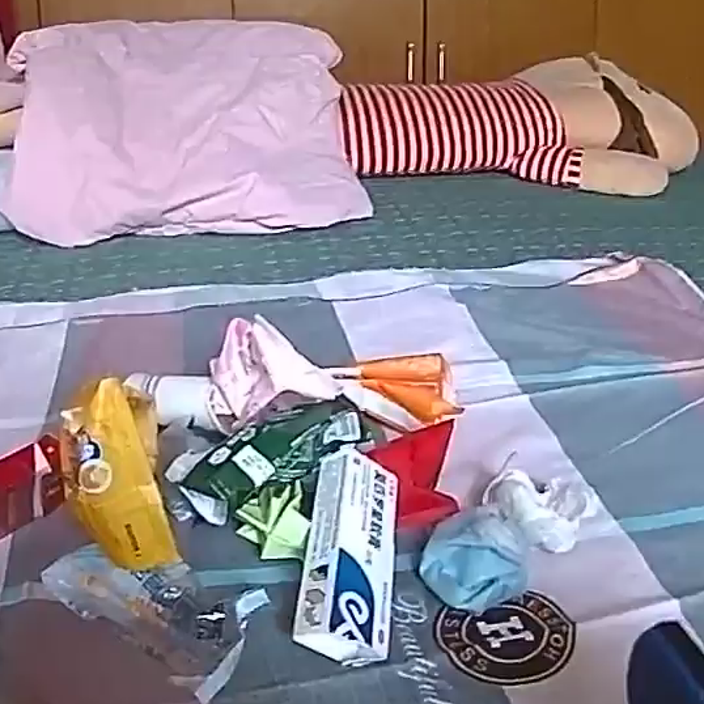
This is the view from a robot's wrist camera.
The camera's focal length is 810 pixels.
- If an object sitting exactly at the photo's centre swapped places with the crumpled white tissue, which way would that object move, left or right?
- right
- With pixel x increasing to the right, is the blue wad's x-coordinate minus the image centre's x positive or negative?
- positive
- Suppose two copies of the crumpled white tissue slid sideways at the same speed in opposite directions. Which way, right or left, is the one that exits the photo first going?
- right
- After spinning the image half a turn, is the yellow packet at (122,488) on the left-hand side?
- no
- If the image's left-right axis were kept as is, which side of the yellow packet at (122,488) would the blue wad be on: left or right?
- right
